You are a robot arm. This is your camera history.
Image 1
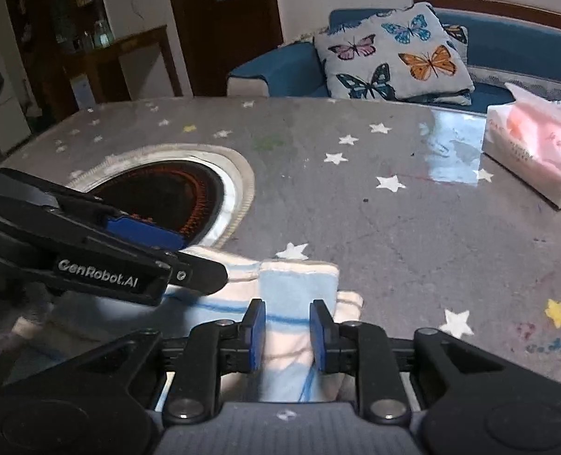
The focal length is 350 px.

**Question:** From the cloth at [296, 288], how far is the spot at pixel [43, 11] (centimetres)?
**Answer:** Around 500.2 cm.

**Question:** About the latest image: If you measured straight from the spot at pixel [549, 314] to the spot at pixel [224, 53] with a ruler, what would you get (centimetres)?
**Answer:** Around 271.0 cm.

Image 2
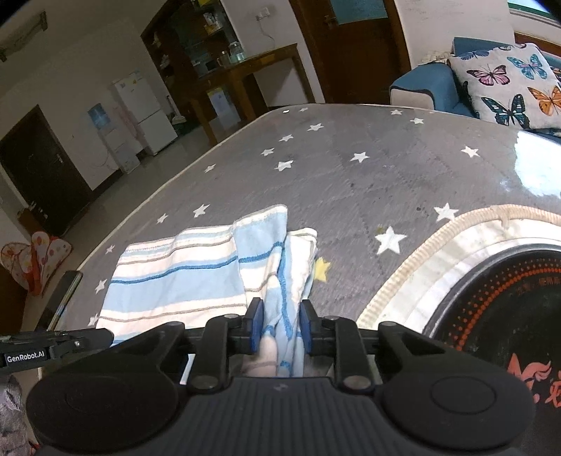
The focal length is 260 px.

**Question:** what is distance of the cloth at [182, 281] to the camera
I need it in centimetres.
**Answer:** Around 20.2 cm.

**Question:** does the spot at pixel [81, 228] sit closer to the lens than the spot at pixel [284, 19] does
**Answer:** Nope.

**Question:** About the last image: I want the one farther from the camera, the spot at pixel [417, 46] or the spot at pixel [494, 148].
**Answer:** The spot at pixel [417, 46].

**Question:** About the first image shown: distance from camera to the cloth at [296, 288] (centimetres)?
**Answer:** Around 19.4 cm.

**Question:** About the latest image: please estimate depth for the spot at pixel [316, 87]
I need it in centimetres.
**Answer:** Around 207.7 cm.

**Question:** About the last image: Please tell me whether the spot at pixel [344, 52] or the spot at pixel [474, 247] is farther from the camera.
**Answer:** The spot at pixel [344, 52].

